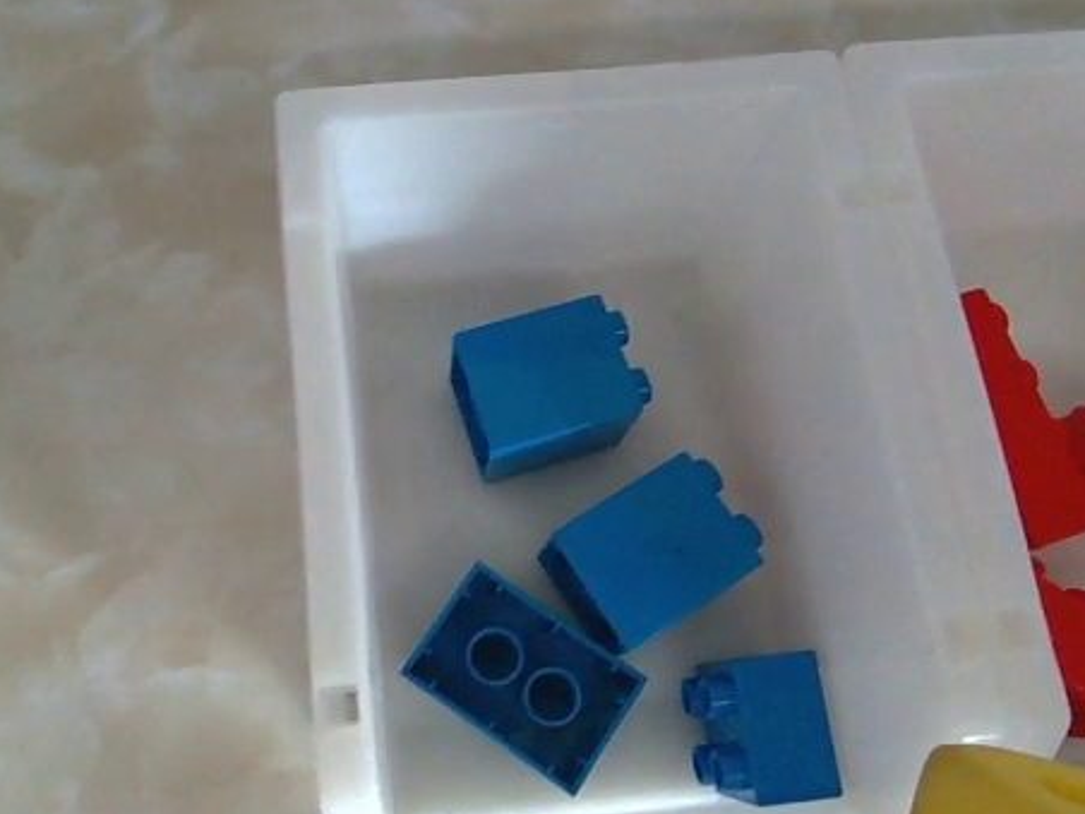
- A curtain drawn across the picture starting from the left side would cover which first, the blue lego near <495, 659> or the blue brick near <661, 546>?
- The blue lego.
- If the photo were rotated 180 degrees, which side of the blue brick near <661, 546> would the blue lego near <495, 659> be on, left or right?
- Right.
